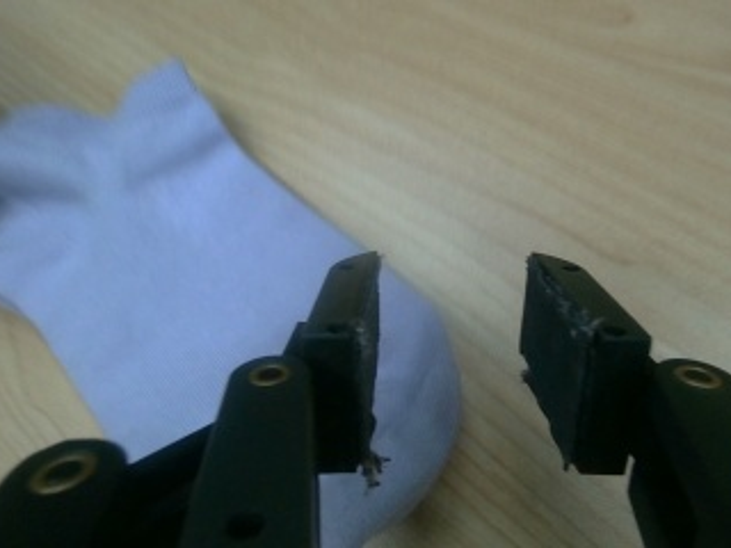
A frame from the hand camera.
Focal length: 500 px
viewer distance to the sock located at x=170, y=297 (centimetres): 16
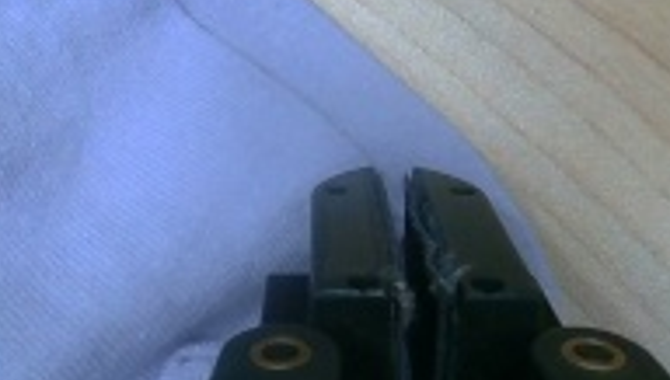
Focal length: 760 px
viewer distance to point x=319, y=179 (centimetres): 10
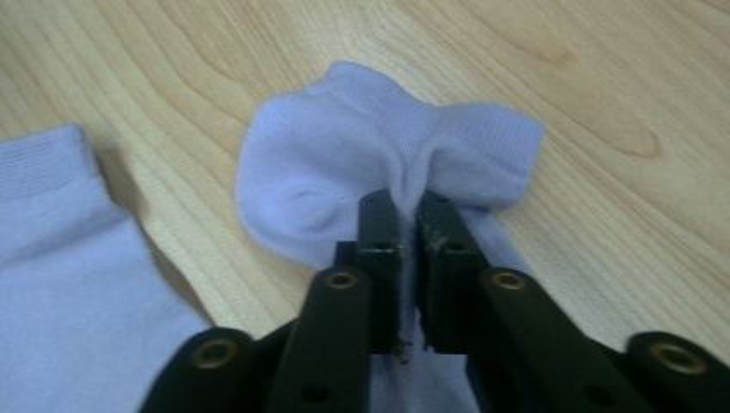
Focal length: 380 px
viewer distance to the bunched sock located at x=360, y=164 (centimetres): 10
